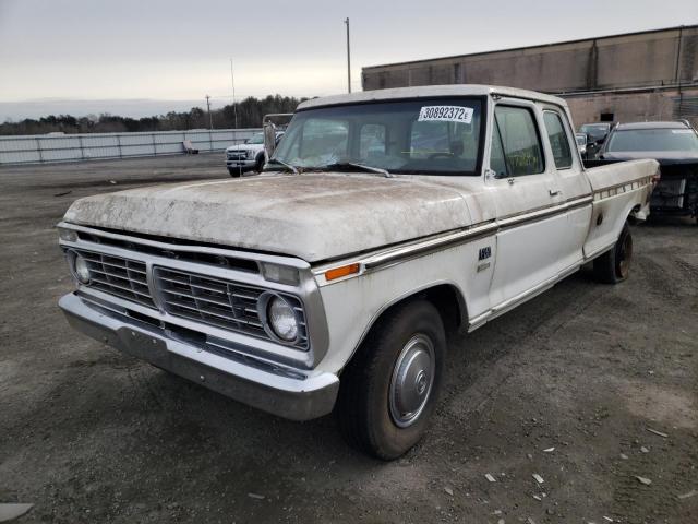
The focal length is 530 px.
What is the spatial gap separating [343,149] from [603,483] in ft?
8.90

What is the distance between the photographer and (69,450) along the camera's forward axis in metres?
3.06

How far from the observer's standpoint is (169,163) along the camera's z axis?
31.0 metres

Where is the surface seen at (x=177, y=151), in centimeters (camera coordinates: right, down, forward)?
(-1369, -882, 4222)

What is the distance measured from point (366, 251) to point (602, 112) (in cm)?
3792

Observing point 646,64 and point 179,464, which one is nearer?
point 179,464

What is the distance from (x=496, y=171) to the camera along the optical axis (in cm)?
359

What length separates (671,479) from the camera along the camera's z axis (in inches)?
107

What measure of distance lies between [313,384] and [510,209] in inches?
77.9

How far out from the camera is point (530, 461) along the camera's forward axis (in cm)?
289

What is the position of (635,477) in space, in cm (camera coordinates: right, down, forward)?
(148, 112, 275)

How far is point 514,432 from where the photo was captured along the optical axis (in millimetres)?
3156

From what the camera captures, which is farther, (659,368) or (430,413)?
(659,368)

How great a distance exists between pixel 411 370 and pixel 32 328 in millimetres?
3966

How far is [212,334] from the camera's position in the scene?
8.40ft

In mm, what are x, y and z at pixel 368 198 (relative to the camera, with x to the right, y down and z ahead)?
(100, -334, 2770)

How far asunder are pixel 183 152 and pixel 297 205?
42.6 meters

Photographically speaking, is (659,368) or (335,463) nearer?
(335,463)

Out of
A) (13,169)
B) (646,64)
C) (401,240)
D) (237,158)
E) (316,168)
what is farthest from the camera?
(646,64)

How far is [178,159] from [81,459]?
3372cm

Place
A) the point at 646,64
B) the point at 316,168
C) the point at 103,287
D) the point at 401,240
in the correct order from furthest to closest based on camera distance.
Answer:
the point at 646,64, the point at 316,168, the point at 103,287, the point at 401,240

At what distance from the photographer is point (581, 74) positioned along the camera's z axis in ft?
138

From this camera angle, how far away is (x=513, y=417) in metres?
3.33
